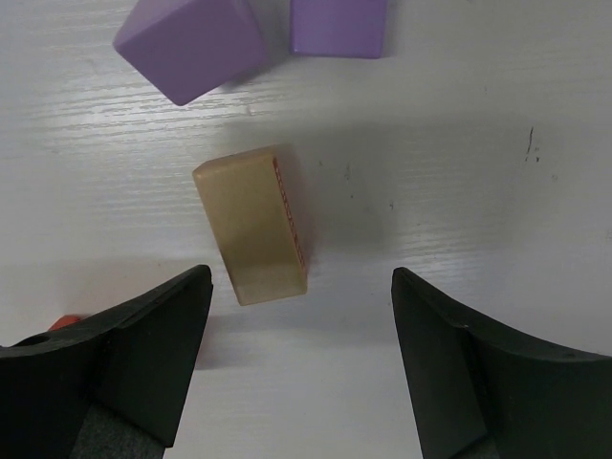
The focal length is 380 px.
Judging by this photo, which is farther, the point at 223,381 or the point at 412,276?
the point at 223,381

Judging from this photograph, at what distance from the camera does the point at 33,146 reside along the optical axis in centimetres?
14.6

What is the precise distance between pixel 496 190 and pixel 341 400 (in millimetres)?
127

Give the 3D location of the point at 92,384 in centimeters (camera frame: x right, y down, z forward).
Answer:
(-4.3, 3.1, 7.2)

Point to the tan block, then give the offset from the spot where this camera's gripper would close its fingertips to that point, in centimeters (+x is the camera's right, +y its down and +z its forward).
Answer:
[251,225], offset (-1.8, -2.0, -0.8)

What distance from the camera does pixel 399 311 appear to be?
0.450 ft

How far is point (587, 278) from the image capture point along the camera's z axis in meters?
0.16

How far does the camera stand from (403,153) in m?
0.14

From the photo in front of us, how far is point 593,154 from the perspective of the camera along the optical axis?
0.14 meters

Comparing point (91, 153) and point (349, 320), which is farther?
point (349, 320)

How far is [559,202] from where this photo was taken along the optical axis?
0.494 ft

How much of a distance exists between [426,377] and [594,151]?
111 mm

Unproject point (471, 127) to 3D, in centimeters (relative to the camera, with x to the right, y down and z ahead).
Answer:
(5.9, -3.7, 14.0)

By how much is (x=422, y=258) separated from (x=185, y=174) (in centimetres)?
10.4

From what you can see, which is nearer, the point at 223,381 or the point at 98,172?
the point at 98,172

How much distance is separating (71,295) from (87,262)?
0.02 metres

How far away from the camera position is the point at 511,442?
0.06 m

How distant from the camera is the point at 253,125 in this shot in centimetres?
14.2
